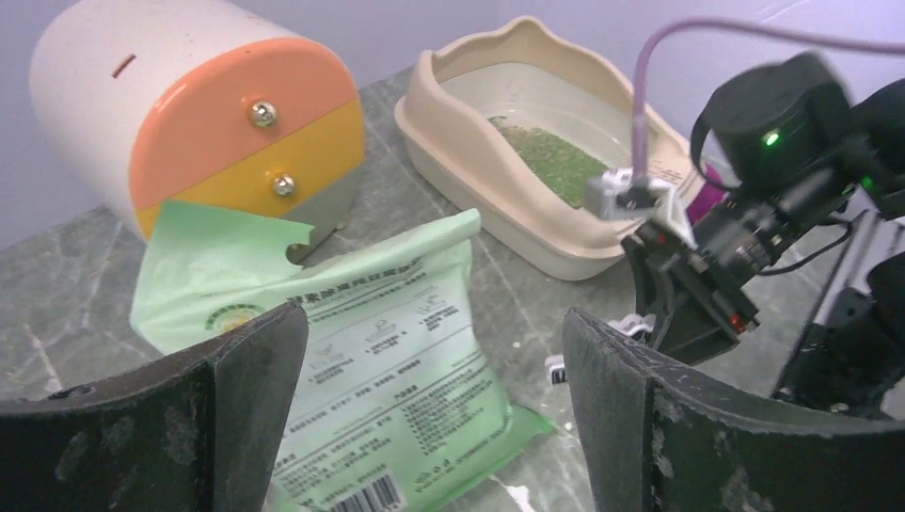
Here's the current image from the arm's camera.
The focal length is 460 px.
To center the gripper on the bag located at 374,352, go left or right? Left.
